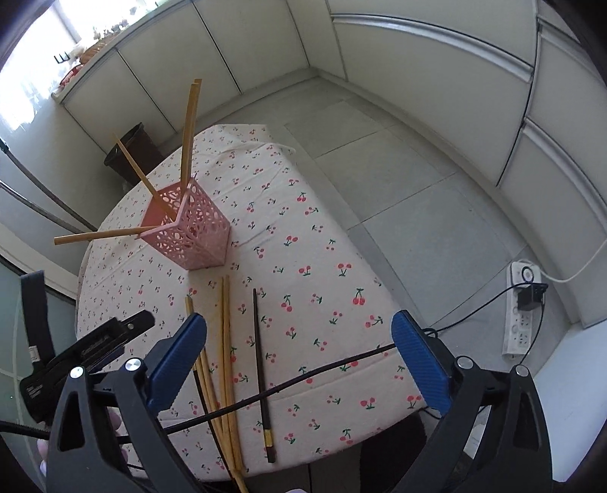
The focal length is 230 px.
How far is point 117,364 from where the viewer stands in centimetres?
26.8

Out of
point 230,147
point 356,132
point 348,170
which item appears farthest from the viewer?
point 356,132

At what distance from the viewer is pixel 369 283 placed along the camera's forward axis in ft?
0.75

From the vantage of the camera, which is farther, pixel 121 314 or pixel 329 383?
pixel 121 314

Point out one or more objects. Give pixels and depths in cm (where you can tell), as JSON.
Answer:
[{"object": "dark bin", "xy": [131, 153]}, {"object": "pink perforated holder", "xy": [189, 232], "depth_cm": 22.7}, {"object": "cherry-print tablecloth", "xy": [321, 265], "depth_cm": 25.2}, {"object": "dark cable", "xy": [306, 377]}, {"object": "power strip", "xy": [518, 335]}]

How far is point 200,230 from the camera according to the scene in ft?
0.82

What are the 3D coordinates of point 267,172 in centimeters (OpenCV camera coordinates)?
(-5.1, -12.2, 35.1)

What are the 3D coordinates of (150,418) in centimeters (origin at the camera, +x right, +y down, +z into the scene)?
(-4.1, 4.6, 4.1)

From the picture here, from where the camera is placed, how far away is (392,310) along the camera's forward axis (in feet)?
0.69

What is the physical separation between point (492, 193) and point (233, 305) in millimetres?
658

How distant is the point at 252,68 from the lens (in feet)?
2.92

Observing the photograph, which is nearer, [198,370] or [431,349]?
[431,349]

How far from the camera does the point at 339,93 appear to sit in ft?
2.94

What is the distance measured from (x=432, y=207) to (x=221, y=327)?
1.795ft

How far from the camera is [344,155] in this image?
687mm

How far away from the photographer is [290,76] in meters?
1.01

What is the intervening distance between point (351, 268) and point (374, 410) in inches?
5.77

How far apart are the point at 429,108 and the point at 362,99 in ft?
1.45
